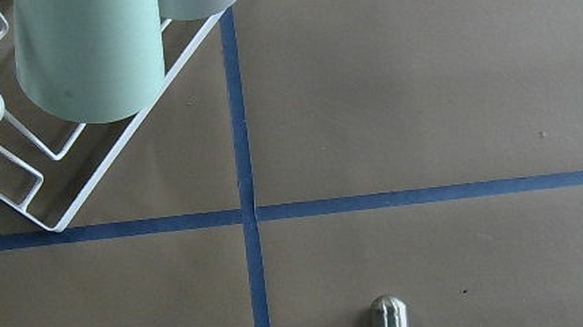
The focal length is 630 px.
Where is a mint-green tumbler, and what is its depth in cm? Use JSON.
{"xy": [89, 48], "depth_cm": 28.5}
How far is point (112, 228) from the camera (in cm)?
40.8
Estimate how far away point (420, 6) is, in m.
0.436
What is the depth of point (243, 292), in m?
0.409
